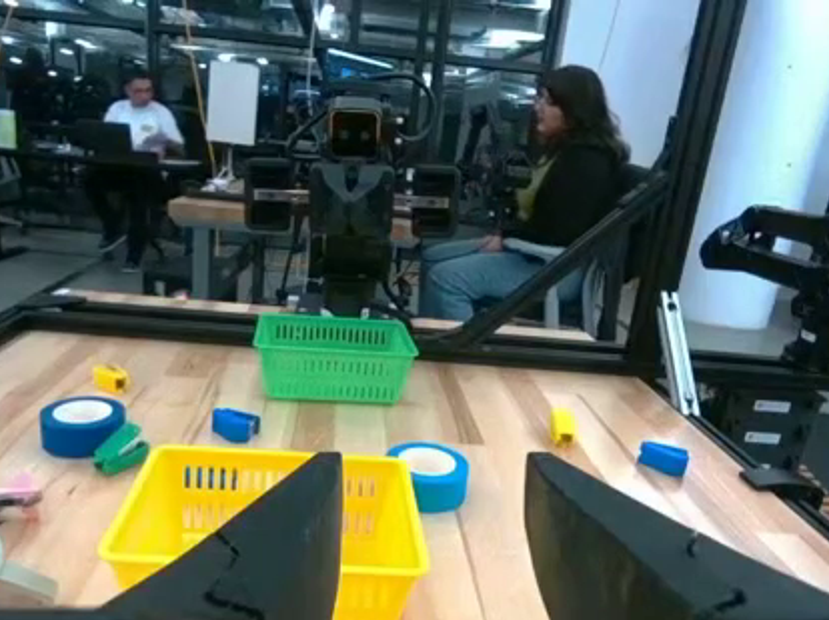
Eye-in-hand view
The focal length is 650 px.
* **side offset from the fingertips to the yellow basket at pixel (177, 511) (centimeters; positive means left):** +13.2
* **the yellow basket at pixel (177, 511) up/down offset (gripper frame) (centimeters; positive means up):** -15.8
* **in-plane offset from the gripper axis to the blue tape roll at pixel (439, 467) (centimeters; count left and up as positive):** [-3.3, -17.5]
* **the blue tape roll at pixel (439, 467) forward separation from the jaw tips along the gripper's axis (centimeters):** 32.4
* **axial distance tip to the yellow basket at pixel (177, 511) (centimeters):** 23.8
